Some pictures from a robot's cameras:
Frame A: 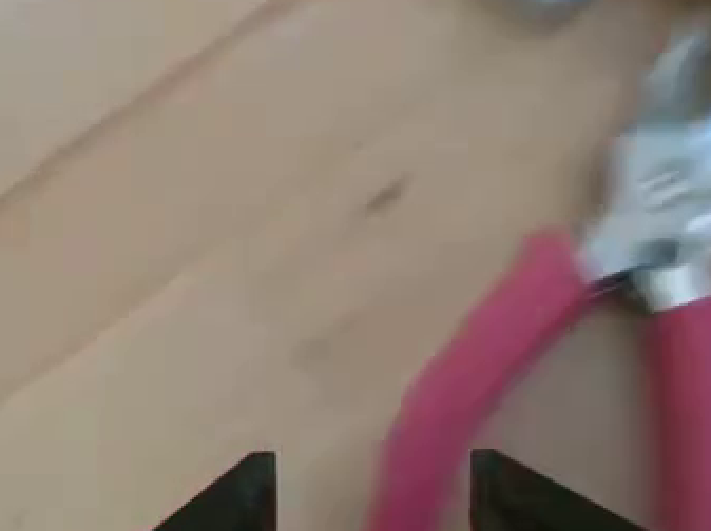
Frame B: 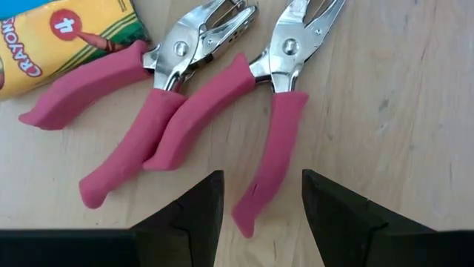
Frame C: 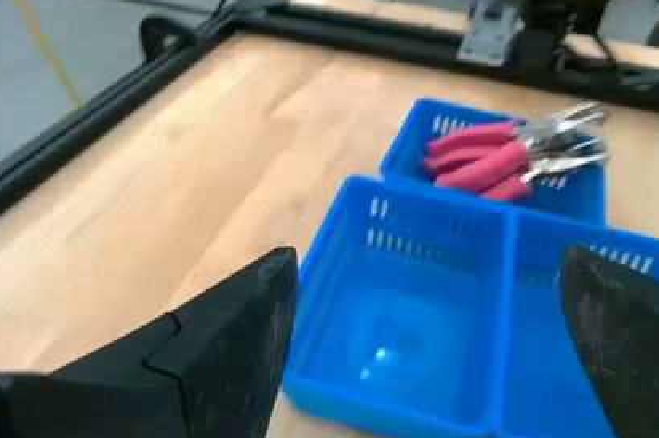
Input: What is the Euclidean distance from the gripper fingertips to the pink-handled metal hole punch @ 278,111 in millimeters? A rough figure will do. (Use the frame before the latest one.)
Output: about 31 millimeters
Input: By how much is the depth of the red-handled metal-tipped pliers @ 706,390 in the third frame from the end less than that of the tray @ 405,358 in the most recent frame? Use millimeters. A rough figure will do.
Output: 188 millimeters
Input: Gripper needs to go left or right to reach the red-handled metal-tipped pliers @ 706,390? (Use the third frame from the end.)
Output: right
